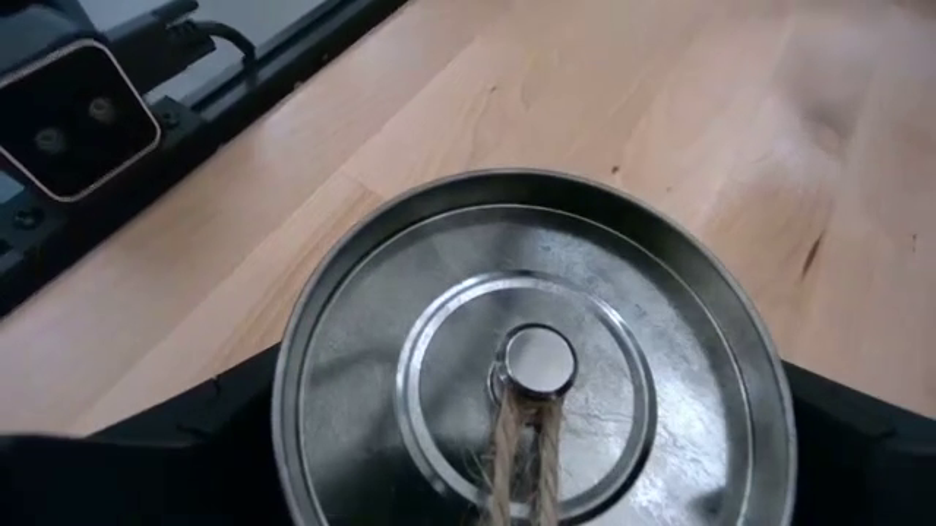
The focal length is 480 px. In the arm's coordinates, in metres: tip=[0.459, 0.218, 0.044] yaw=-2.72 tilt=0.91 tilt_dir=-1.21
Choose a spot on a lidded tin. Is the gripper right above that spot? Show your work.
Lidded tin: pixel (534, 364)
Where the gripper would land: (512, 341)
Gap right in the picture ≈ -0.002 m
Gap up in the picture ≈ -0.016 m
Picture right, in the arm's axes = (cos(yaw), sin(yaw)) = (cos(-2.72), sin(-2.72)) = (-0.912, -0.409)
Picture up, in the arm's axes = (-sin(yaw), cos(yaw)) = (0.409, -0.912)
Move = gap right * picture right + gap up * picture up = -0.002 * (-0.912, -0.409) + (-0.016) * (0.409, -0.912) = (-0.005, 0.015) m
New position = tip + move = (0.459, 0.218) + (-0.005, 0.015) = (0.454, 0.233) m
Distance to move = sqrt((-0.005)^2 + 0.015^2) = 0.016 m
Lined up (within 0.02 m)? 0.016 < 0.02, so yes
